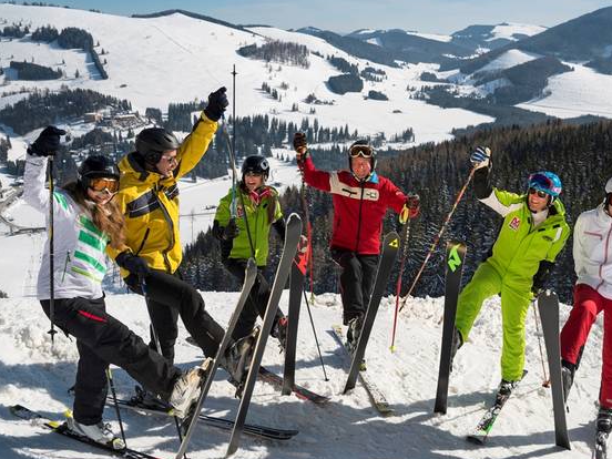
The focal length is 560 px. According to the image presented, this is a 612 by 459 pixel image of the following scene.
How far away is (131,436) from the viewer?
5171mm

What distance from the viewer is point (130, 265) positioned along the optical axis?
502 cm

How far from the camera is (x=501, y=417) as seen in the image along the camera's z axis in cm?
571

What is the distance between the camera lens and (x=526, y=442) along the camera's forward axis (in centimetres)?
530

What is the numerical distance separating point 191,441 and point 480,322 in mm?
5462

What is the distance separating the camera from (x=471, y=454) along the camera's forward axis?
5094 millimetres

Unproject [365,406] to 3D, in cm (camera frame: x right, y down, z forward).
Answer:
(64, 190, 593)

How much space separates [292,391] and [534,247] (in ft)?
9.88

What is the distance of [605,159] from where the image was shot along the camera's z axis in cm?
6494

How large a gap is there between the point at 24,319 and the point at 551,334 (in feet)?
21.0

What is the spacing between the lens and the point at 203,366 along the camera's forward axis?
4708 millimetres

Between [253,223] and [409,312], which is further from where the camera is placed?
[409,312]

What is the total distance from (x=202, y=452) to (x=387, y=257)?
2.94m

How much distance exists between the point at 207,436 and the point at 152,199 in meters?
2.28

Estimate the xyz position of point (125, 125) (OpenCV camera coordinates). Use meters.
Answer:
(-3.90, -2.26, 12.48)

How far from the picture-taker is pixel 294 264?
5.85 metres

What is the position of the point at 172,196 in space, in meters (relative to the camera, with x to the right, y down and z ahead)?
(-1.34, -0.33, 5.75)

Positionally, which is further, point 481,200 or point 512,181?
point 512,181

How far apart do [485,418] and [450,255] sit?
168cm

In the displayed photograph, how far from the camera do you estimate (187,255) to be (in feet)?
256

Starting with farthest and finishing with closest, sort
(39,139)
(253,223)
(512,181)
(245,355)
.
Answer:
1. (512,181)
2. (253,223)
3. (245,355)
4. (39,139)

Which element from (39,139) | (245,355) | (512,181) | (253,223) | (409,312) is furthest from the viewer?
(512,181)

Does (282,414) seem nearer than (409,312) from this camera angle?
Yes
